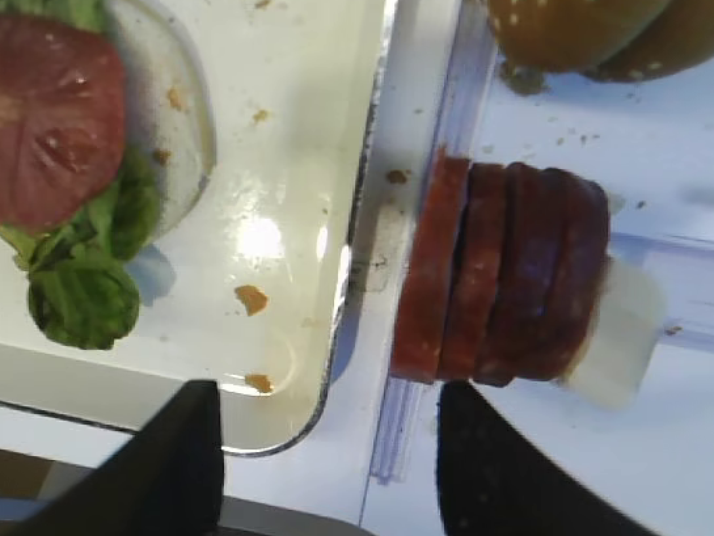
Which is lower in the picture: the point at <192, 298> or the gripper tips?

The gripper tips

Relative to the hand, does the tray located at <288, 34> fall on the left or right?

Left

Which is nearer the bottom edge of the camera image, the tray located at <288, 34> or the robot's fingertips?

The robot's fingertips

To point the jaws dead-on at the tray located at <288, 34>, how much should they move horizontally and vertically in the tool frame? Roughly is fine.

1 cm left, 6 cm up

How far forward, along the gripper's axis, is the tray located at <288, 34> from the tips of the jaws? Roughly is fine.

11 cm

